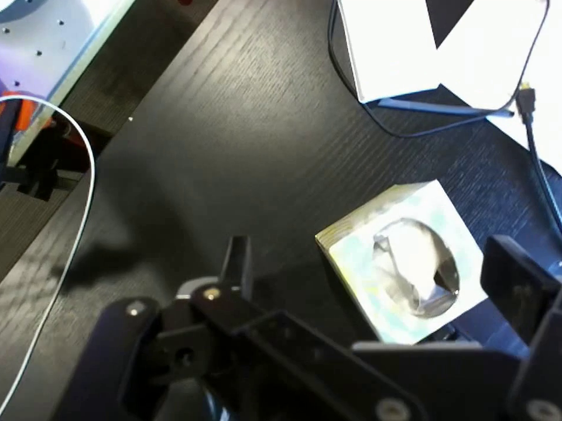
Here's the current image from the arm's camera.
Q: The spot at [103, 200] from the spot at [236, 78], distance (centimeters)?
A: 20.8
Q: The spot at [288, 352] from the spot at [513, 390], distance (centimeters)?
A: 4.1
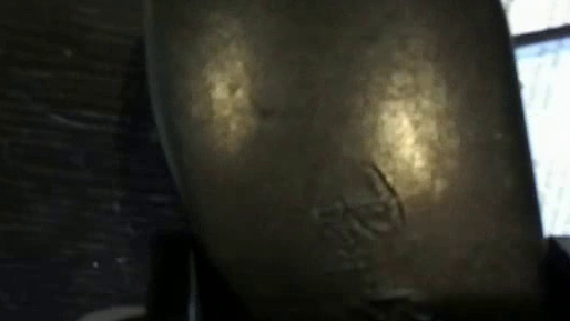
Q: The case @ [341, 51] from the spot at [209, 179], distance (centimeters)?
A: 3.4
Q: The spot at [521, 31] from the spot at [58, 53], distance (centimeters)?
A: 13.6
